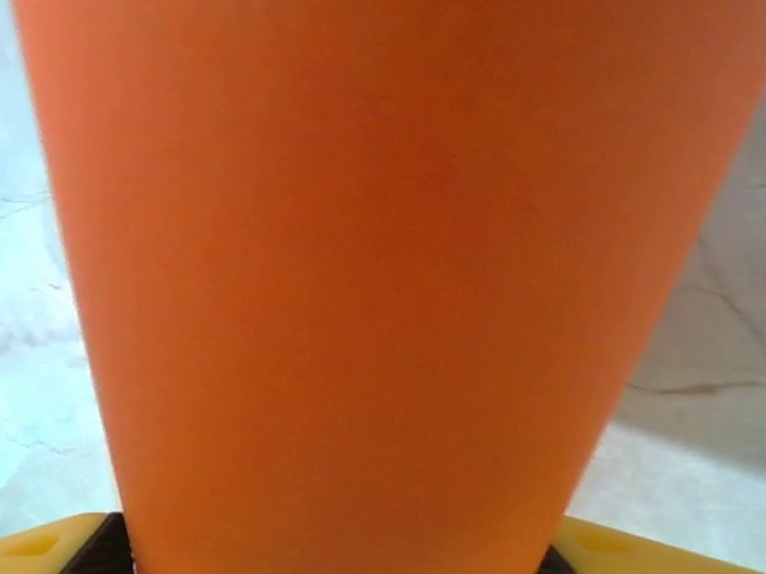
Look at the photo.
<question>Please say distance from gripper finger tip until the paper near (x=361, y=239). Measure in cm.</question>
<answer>My estimate: 6.1cm.</answer>
